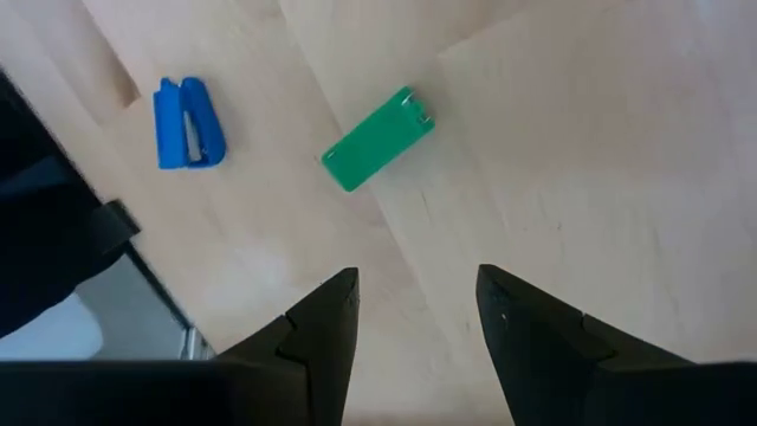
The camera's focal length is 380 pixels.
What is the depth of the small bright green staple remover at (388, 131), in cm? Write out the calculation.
Real span ≈ 3.9 cm
Edge pixels: (333, 177), (422, 104)
Span in pixels = √((422 - 333)² + (177 - 104)²) = 115 px
Depth = focal length · real span / span in pixels = 380 · 3.9 / 115 = 12.9 cm
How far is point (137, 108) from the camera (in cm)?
19.7
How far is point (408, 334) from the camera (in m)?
0.198
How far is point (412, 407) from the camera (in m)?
0.226
